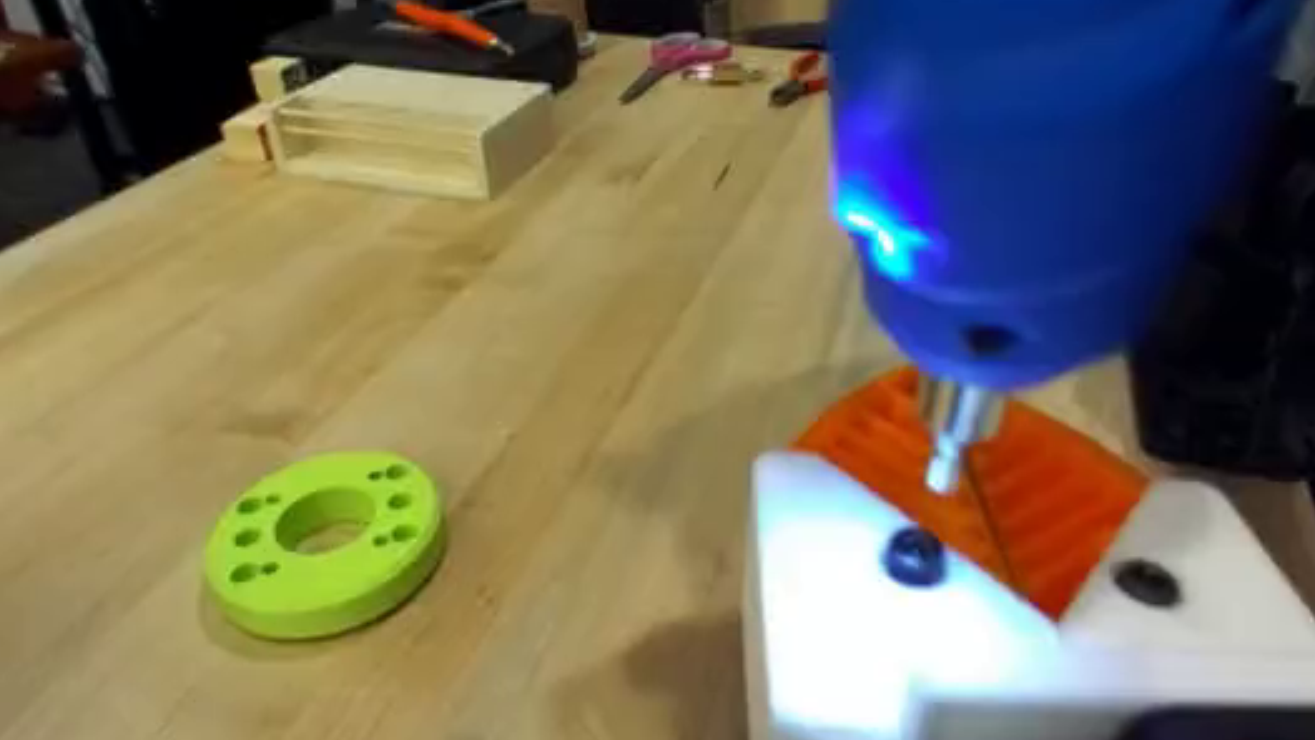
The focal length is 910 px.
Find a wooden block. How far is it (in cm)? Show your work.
Location: (430, 134)
Edge pixels: (273, 116), (550, 146)
Size in pixels = √((550 − 273)² + (146 − 116)²) = 279 px
Real size ≈ 20.7 cm
Depth = focal length × real size / size in pixels = 910 × 20.7 / 279 = 67.5 cm
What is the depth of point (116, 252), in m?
0.595
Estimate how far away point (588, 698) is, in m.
0.319
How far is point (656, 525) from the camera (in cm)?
38.7
